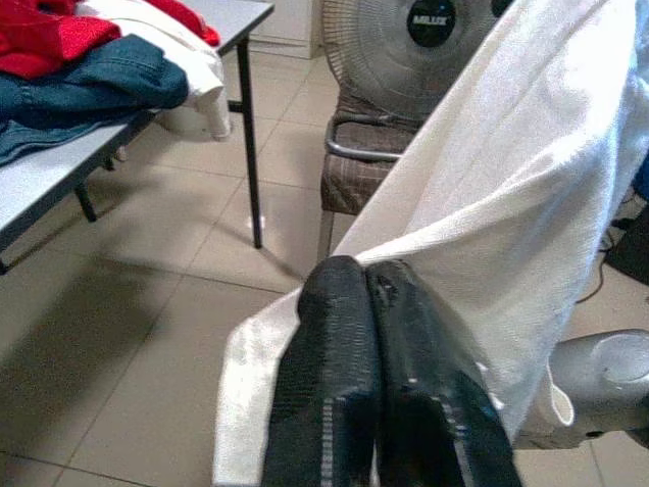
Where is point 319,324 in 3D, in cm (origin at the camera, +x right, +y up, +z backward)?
(-0.1, -1.3, -6.8)

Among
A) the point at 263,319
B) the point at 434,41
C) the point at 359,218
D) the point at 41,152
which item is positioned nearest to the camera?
the point at 263,319

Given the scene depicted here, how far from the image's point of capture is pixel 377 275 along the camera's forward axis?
0.267ft

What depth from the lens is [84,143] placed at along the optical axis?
0.43 meters

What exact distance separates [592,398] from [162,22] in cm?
68.6

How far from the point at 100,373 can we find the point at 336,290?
112.6 cm

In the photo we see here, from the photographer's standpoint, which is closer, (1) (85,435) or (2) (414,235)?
(2) (414,235)

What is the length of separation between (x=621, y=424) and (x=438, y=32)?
2.617 ft

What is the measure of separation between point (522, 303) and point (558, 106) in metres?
0.05

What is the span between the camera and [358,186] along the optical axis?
1.03m

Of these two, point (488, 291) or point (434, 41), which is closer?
point (488, 291)

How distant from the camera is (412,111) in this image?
1.00m

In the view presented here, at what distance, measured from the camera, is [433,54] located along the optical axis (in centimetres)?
90.6

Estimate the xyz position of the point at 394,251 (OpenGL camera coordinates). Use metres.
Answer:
(0.015, -0.002, -0.088)

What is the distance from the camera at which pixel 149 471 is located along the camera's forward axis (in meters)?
0.86

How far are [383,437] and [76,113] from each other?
0.50m

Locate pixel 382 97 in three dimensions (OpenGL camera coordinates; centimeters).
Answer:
(14.0, 35.4, -99.6)

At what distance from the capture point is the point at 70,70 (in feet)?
1.39

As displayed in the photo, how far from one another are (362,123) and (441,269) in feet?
3.77

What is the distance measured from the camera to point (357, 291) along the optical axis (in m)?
0.07

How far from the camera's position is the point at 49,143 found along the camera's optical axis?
0.42 metres

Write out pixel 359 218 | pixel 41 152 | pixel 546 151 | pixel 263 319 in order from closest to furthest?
pixel 546 151
pixel 263 319
pixel 359 218
pixel 41 152

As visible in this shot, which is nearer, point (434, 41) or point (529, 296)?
point (529, 296)
